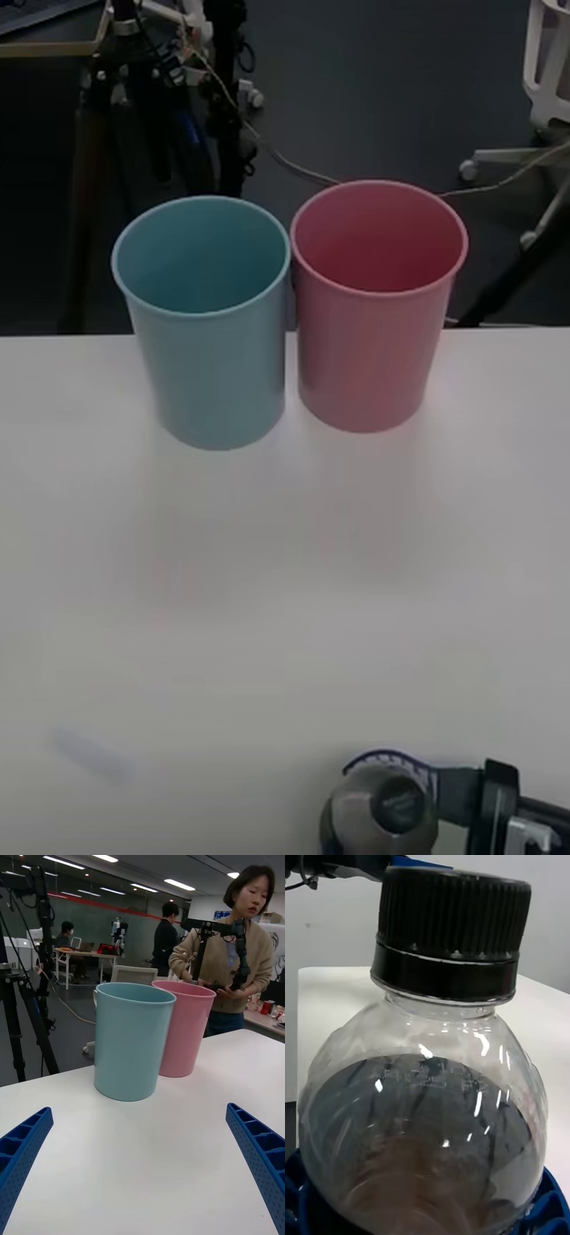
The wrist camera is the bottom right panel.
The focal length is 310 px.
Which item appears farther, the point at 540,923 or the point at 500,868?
the point at 540,923

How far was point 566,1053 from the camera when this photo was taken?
436mm

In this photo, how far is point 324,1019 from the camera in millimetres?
459

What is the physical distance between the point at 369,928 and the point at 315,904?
0.744 ft

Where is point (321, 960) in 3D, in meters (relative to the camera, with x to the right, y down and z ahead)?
(-0.436, -0.348, 1.233)

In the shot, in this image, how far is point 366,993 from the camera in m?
0.597

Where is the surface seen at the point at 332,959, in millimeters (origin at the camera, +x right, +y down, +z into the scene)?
(-395, -355, 1247)

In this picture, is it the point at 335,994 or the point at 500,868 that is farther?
the point at 500,868

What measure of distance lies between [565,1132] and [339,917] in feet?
3.843

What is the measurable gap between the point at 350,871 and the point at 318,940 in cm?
84.0

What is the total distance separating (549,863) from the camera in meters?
1.411

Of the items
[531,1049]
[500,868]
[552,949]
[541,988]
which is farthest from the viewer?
[552,949]

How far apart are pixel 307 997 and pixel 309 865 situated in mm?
214

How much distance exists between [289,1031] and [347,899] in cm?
61.1

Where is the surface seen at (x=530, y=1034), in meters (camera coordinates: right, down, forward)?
(0.159, -0.017, 0.488)

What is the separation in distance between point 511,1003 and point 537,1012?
55 millimetres

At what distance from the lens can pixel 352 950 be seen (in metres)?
1.262

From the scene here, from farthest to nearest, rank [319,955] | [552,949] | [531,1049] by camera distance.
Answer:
[552,949]
[319,955]
[531,1049]

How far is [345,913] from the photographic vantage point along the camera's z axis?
3.880ft

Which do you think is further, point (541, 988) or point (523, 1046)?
point (541, 988)

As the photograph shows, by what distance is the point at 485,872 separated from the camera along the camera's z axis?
4.325 ft

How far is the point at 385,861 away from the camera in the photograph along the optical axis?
42.3 cm

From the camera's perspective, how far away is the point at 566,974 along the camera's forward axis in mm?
1743
